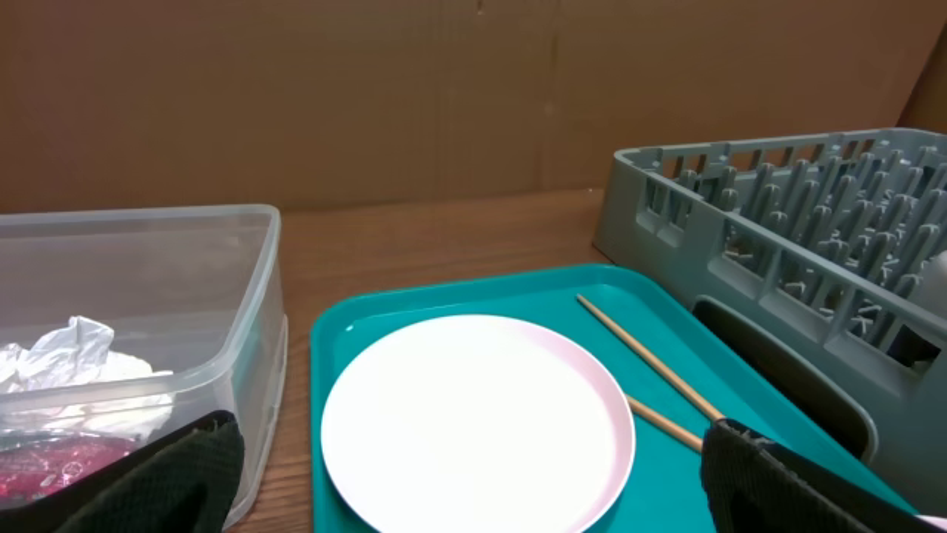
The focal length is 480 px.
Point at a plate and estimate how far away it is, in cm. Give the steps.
Location: (478, 437)
Edges: (321, 425), (632, 422)
Apparent span = √((632 - 321)² + (425 - 422)²) = 311 px
Physical span ≈ 18.5 cm
Distance from the camera = focal length · physical span / apparent span = 480 · 18.5 / 311 = 28.6 cm
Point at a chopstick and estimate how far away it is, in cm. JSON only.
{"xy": [672, 378], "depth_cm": 34.6}
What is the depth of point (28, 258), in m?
0.324
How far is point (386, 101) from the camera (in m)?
0.556
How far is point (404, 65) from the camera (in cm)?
54.3
